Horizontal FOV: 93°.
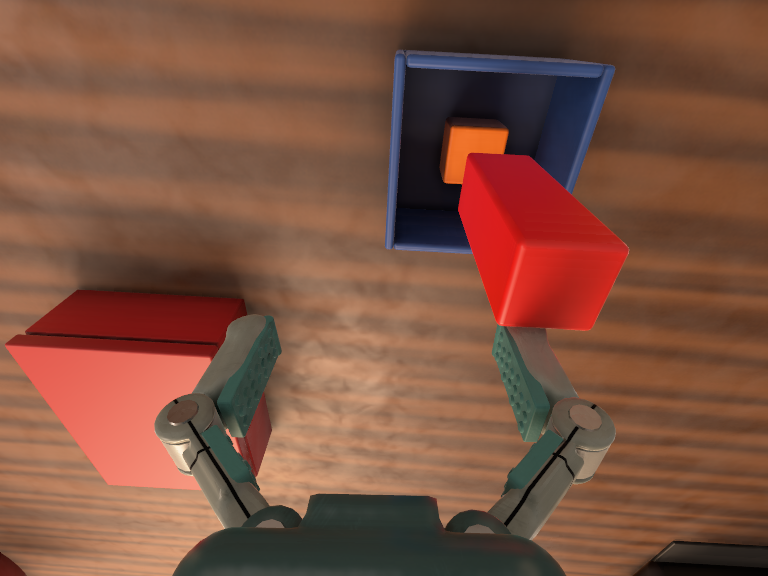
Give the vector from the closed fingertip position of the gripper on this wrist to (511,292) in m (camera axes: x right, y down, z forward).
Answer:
(0.034, -0.013, -0.021)

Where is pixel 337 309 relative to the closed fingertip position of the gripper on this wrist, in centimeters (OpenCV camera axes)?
(-4.1, 0.4, 19.7)

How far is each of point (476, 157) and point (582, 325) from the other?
0.083 meters

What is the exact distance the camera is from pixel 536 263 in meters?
0.093

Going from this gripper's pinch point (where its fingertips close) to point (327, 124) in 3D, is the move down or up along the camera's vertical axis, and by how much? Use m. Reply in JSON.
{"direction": "up", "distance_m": 0.118}

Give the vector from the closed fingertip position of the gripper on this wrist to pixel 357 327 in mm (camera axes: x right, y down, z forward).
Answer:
(-24, 21, 207)

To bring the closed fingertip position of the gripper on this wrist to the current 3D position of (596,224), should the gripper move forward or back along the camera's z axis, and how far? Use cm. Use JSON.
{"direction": "back", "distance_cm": 1.9}

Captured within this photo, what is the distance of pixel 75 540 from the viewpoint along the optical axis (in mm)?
616

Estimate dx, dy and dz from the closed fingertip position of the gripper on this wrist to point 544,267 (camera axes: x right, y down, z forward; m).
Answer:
(0.041, -0.020, -0.026)

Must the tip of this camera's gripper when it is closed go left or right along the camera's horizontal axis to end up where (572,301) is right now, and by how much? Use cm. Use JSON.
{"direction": "right", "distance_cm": 5.1}

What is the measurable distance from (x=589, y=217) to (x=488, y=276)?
32 millimetres

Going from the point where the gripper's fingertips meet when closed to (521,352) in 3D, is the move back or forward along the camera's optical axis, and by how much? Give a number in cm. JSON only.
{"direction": "back", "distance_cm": 2.0}

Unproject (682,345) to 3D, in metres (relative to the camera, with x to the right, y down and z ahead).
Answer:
(0.266, 0.051, 0.326)

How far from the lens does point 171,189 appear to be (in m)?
0.259

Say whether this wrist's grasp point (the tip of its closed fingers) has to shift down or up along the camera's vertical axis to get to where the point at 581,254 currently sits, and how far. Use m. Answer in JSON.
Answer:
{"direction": "up", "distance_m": 0.023}

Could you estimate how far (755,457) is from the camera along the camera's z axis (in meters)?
0.417

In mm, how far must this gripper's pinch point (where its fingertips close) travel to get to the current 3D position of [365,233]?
165

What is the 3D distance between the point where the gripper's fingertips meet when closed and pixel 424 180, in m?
0.152

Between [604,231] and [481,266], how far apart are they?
0.126 ft

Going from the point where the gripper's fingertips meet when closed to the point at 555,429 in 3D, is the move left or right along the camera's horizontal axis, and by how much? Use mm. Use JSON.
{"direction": "right", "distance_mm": 38}
